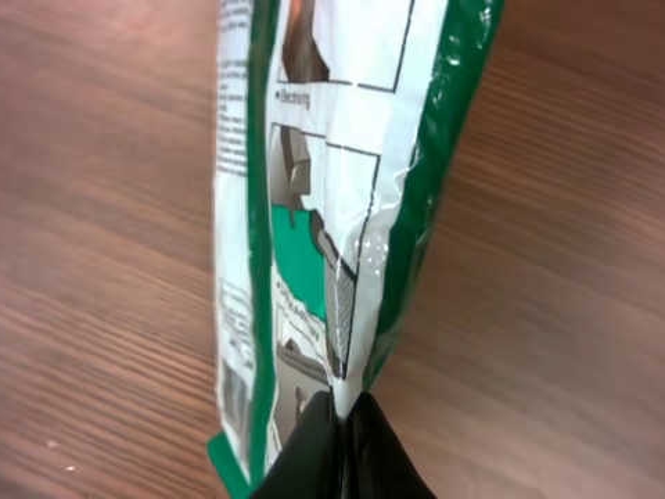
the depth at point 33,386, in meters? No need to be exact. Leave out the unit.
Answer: 0.25
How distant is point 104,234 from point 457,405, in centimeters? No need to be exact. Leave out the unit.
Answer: 18
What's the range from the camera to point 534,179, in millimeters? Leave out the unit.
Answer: 175
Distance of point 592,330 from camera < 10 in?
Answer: Yep.
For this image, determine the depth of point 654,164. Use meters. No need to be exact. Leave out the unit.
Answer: 0.17
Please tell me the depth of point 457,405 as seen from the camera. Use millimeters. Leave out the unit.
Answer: 204
